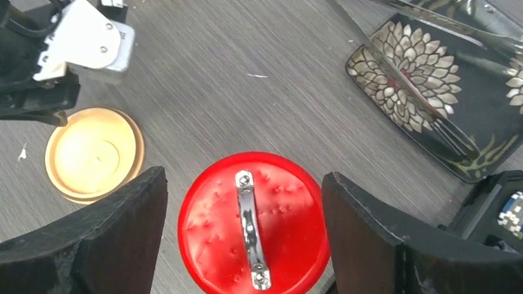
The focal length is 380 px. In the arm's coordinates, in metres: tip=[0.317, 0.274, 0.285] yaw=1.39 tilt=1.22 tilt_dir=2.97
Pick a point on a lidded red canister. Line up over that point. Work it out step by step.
Lidded red canister: pixel (254, 230)
Going straight down, the gripper lands at: (250, 211)
Offset right in the picture ≈ 0.002 m
Offset up in the picture ≈ -0.012 m
Picture right, in the arm's axes = (cos(yaw), sin(yaw)) = (cos(1.39), sin(1.39)) = (0.180, 0.984)
Picture up, in the arm's axes = (-sin(yaw), cos(yaw)) = (-0.984, 0.180)
Move = offset right × picture right + offset up × picture up = 0.002 × (0.180, 0.984) + (-0.012) × (-0.984, 0.180) = (0.012, 0.000) m
Target = tip + move = (0.317, 0.274) + (0.012, 0.000) = (0.329, 0.274) m
Distance to move = √(0.012² + 0.000²) = 0.012 m
Lined up to begin with (within 0.02 m)? 0.012 < 0.02, so yes
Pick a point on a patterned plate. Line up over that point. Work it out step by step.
Patterned plate: pixel (493, 129)
Going straight down, the gripper lands at: (250, 211)
Offset right in the picture ≈ 0.263 m
Offset up in the picture ≈ 0.107 m
Picture right, in the arm's axes = (cos(yaw), sin(yaw)) = (cos(1.39), sin(1.39)) = (0.180, 0.984)
Picture up, in the arm's axes = (-sin(yaw), cos(yaw)) = (-0.984, 0.180)
Move = offset right × picture right + offset up × picture up = 0.263 × (0.180, 0.984) + 0.107 × (-0.984, 0.180) = (-0.058, 0.278) m
Target = tip + move = (0.317, 0.274) + (-0.058, 0.278) = (0.259, 0.552) m
Distance to move = √((-0.058)² + 0.278²) = 0.284 m
Lined up to begin with (within 0.02 m)? 0.284 ≥ 0.02, so no
